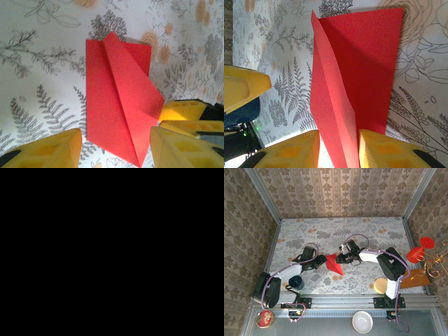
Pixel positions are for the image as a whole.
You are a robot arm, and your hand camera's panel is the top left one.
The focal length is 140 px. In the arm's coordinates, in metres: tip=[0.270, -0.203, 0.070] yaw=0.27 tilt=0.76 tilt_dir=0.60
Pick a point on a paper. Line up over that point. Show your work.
Paper: pixel (115, 105)
Going straight down, the gripper lands at: (78, 110)
Gap right in the picture ≈ 0.043 m
Gap up in the picture ≈ -0.003 m
Picture right, in the arm's axes = (cos(yaw), sin(yaw)) = (cos(0.27), sin(0.27)) = (0.964, 0.267)
Picture up, in the arm's axes = (-sin(yaw), cos(yaw)) = (-0.267, 0.964)
Move = gap right * picture right + gap up * picture up = 0.043 * (0.964, 0.267) + (-0.003) * (-0.267, 0.964) = (0.042, 0.009) m
Target = tip + move = (0.270, -0.203) + (0.042, 0.009) = (0.312, -0.194) m
Distance to move = sqrt(0.042^2 + 0.009^2) = 0.043 m
Already lined up (within 0.02 m)? 0.043 >= 0.02, so no
